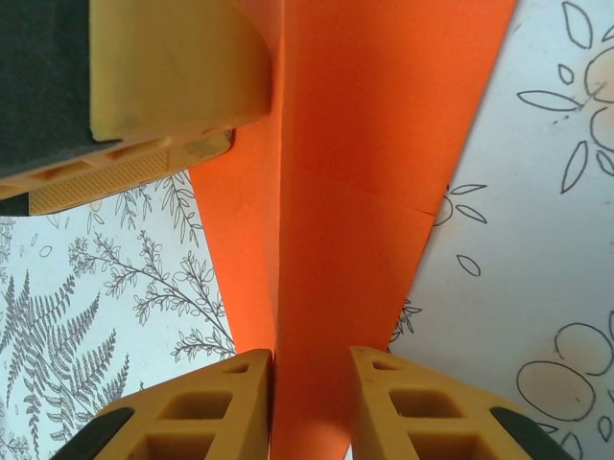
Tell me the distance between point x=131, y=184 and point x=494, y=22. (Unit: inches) 4.0 inches
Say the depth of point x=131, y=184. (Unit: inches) 4.4 inches
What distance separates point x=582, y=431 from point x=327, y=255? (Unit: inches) 2.4 inches
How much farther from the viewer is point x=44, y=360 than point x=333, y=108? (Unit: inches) 3.8 inches
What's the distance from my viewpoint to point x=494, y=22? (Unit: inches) 3.1 inches
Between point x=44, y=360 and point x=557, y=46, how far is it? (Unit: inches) 9.2 inches
